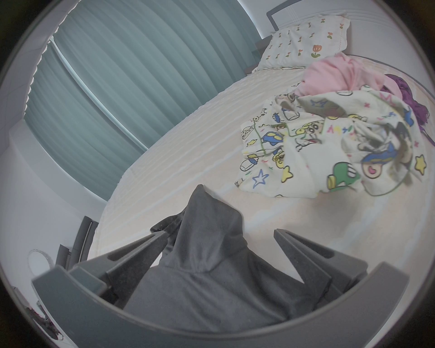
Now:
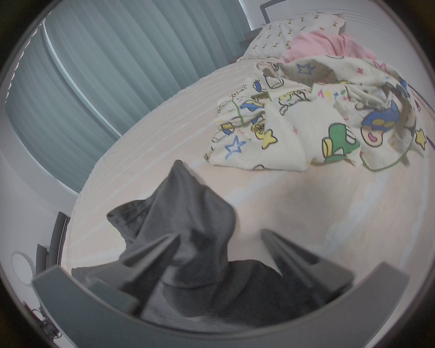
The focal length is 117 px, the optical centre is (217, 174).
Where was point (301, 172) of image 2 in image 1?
[311, 199]
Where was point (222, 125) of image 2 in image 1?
[248, 155]
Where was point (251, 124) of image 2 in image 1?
[272, 155]
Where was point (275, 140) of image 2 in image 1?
[291, 175]
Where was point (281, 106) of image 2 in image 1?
[297, 144]
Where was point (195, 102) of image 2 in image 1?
[219, 122]
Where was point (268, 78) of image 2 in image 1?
[285, 112]
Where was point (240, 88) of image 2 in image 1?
[260, 110]
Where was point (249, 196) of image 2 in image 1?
[271, 217]
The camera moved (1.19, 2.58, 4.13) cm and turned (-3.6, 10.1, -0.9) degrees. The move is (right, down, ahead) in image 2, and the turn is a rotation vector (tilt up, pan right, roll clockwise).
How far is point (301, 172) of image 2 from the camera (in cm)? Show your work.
In image 1: (311, 199)
Lens distortion: too large to triangulate
Depth by eye ≈ 9.8 cm
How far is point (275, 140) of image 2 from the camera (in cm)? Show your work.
In image 1: (291, 175)
Lens distortion: too large to triangulate
Depth by eye ≈ 10.2 cm
